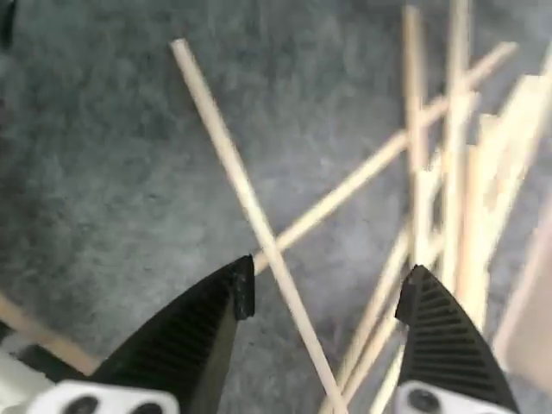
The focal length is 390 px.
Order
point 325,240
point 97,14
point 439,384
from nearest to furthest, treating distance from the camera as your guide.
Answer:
point 439,384 → point 97,14 → point 325,240

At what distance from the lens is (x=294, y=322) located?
18.2cm

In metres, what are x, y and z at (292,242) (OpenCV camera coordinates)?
(0.009, 0.018, 0.173)

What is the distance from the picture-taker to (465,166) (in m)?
0.196

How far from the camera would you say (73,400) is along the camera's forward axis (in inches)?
2.72

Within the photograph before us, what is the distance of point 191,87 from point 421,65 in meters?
0.105

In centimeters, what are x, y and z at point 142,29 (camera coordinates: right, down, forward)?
(-4.6, -6.2, 14.0)

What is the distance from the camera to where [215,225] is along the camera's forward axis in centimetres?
16.1

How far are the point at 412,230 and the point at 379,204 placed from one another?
24 mm

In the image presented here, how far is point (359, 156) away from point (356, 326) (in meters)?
0.084

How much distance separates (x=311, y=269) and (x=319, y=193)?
0.116 feet

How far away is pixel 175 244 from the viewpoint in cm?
15.7

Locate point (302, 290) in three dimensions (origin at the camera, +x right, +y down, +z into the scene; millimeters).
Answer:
(14, 40, 180)

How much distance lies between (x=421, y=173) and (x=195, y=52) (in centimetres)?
11.4

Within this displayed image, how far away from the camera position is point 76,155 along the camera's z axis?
0.461 ft

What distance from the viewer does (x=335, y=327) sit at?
0.190m

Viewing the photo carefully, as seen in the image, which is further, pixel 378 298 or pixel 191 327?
pixel 378 298

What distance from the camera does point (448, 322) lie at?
10.0 cm

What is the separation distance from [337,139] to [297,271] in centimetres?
6.2

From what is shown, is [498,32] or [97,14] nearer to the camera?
[97,14]

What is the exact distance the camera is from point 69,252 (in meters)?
0.146

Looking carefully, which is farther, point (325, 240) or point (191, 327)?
point (325, 240)

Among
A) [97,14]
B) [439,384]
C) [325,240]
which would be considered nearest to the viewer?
[439,384]
